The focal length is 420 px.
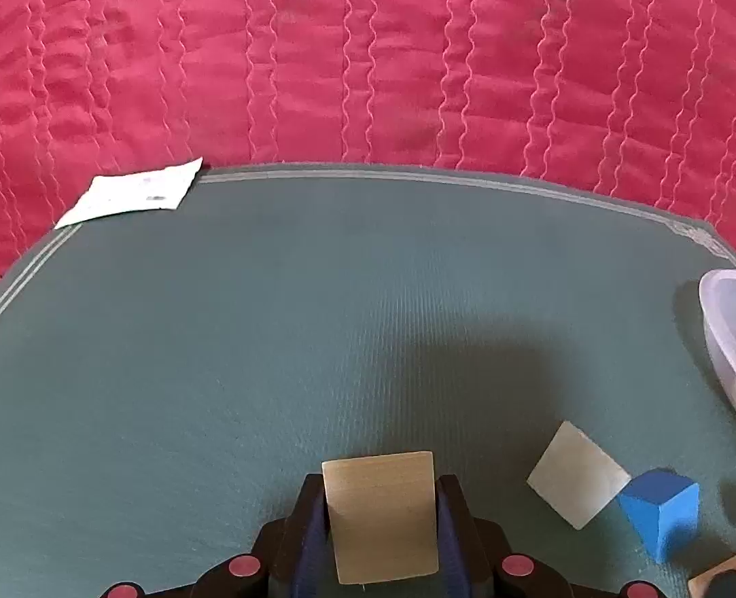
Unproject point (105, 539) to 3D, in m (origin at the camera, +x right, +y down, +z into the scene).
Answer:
(-0.101, 0.084, 0.115)

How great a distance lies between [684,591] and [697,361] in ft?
0.521

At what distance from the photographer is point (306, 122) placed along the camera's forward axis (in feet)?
1.365

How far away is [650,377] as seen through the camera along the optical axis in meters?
0.192

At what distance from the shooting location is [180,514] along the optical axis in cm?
12.7

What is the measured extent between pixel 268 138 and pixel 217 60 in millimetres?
110

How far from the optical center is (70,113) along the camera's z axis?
1.253ft

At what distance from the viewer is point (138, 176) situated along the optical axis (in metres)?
0.408

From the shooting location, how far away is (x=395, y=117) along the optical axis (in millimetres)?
416

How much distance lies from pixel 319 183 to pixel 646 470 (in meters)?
0.345

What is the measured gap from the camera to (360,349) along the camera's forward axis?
203 mm

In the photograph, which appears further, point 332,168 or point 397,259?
point 332,168

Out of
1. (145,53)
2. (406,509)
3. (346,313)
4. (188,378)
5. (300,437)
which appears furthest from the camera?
(145,53)

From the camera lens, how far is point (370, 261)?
10.57 inches

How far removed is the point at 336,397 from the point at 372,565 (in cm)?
8.5

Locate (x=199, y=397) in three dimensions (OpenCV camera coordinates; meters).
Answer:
(-0.077, 0.042, 0.174)

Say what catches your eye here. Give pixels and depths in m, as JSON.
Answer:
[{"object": "pale block", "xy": [579, 474], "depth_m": 0.113}, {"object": "plain wooden block", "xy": [380, 524], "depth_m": 0.100}, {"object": "green mat", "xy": [178, 342], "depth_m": 0.205}, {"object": "paper sheet", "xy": [132, 198], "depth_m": 0.362}, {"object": "red quilt", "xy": [382, 36], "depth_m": 0.369}, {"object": "blue cube", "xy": [658, 511], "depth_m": 0.110}]

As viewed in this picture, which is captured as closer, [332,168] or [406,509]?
[406,509]
